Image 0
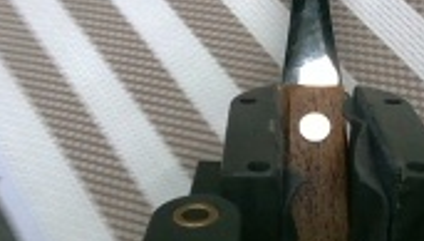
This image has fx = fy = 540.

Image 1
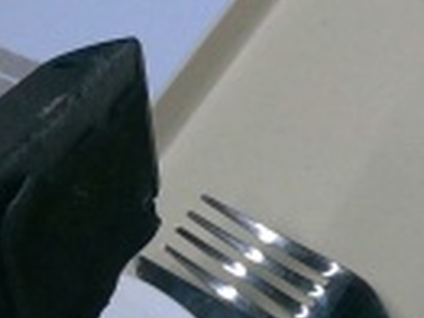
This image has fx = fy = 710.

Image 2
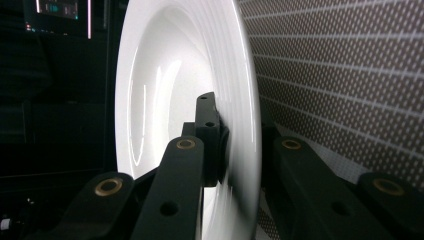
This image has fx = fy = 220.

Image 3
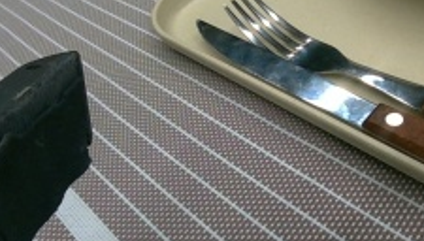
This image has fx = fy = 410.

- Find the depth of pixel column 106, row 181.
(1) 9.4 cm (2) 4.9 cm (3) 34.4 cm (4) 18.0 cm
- (4) 18.0 cm
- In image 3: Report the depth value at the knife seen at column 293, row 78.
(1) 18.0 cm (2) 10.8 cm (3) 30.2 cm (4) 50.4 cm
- (1) 18.0 cm
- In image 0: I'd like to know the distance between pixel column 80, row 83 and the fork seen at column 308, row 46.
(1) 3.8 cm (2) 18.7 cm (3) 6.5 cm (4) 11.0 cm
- (3) 6.5 cm
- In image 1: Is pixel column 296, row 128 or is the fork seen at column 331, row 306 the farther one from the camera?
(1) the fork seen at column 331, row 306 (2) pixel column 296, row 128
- (2) pixel column 296, row 128
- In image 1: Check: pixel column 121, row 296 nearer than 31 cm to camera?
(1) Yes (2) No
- (1) Yes
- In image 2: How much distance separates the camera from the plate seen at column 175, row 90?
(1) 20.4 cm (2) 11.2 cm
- (1) 20.4 cm
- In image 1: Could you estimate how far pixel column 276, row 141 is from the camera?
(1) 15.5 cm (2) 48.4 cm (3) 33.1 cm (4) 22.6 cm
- (4) 22.6 cm
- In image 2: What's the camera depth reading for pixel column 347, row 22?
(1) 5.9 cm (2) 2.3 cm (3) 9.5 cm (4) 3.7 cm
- (3) 9.5 cm
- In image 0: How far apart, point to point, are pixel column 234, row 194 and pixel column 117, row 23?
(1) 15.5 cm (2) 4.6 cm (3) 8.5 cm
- (3) 8.5 cm
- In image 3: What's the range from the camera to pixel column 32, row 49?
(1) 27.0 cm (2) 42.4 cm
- (1) 27.0 cm
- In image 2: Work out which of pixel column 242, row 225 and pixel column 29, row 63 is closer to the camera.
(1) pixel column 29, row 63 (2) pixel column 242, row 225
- (2) pixel column 242, row 225
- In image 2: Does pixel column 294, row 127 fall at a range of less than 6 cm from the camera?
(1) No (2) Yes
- (1) No
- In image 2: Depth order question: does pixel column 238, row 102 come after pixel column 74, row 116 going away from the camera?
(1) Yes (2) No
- (2) No
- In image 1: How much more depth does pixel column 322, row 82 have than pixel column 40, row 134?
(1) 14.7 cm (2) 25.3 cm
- (1) 14.7 cm
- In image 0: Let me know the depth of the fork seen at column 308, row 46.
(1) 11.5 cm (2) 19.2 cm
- (1) 11.5 cm
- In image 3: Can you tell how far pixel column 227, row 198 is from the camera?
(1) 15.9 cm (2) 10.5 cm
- (1) 15.9 cm
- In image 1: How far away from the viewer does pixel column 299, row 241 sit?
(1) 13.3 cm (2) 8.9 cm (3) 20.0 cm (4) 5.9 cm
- (3) 20.0 cm
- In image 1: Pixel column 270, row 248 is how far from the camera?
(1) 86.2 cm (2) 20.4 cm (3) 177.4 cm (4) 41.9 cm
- (2) 20.4 cm
